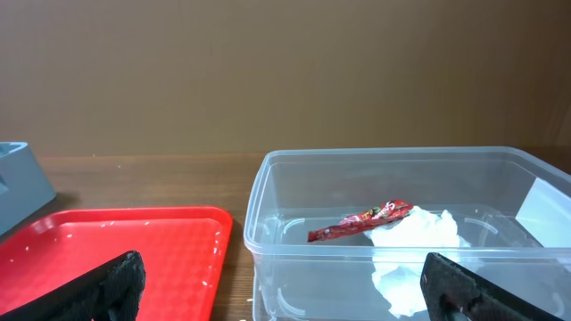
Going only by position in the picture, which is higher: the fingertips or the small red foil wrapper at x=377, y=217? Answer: The small red foil wrapper at x=377, y=217
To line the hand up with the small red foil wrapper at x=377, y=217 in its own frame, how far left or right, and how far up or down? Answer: Right by 4.6 in; down by 5.7 in
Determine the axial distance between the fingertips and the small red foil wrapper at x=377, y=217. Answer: 9.1 in
